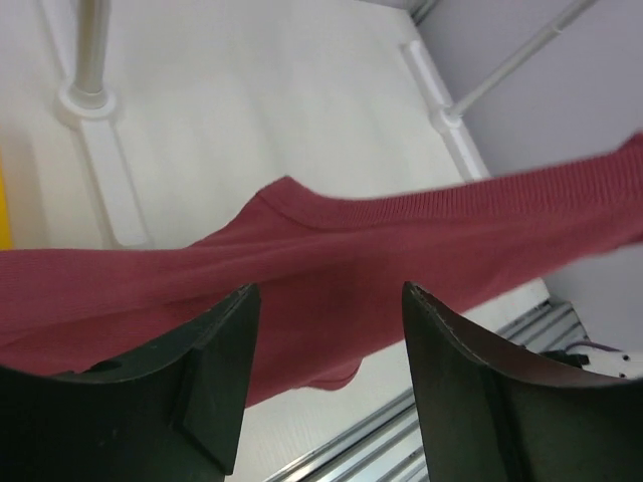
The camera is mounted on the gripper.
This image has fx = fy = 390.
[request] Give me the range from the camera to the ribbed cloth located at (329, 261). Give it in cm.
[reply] 18.8 cm
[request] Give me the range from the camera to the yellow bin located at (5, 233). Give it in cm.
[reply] 31.2 cm
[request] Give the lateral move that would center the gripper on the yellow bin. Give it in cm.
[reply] Left 26.0 cm
